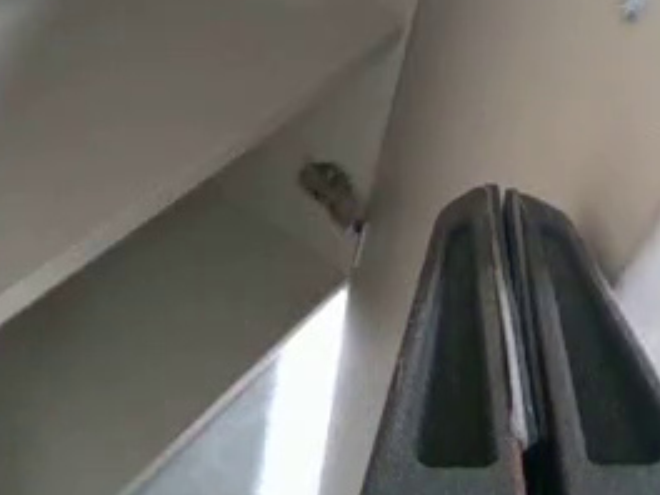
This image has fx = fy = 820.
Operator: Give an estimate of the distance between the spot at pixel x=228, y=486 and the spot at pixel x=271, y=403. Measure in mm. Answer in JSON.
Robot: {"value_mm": 88}
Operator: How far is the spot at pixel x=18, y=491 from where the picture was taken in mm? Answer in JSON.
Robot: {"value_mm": 584}
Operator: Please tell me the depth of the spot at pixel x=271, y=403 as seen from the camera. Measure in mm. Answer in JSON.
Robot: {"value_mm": 777}
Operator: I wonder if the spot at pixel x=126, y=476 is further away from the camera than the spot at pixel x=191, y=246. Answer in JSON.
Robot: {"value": false}
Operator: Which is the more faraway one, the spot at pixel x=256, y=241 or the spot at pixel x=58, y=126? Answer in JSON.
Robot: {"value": "spot at pixel x=256, y=241"}
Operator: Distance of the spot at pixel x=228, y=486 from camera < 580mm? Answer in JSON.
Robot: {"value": false}
